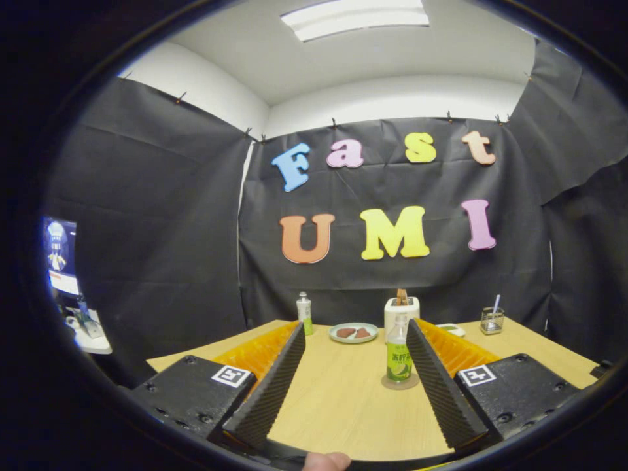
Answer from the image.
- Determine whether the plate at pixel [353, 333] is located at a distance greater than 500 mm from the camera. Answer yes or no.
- Yes
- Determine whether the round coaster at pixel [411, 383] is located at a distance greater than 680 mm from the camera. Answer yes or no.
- No
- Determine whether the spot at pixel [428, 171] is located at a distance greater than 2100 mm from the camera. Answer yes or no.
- No
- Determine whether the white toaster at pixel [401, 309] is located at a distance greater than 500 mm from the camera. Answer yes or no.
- Yes
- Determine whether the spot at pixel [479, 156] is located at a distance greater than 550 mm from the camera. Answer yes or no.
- Yes
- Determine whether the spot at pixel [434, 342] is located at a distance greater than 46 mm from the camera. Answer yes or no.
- Yes
